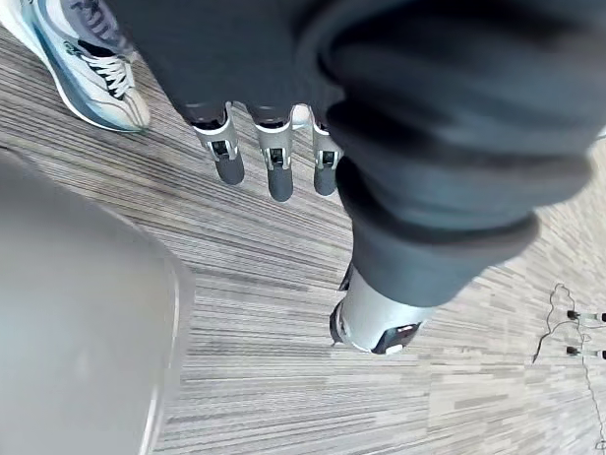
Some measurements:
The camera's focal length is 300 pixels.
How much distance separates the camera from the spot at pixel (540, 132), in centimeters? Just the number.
6.0
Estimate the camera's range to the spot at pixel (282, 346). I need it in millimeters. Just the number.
729
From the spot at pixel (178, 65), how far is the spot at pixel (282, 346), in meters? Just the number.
0.728
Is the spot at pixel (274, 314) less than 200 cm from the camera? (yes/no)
Yes
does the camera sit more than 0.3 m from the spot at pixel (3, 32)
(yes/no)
Yes
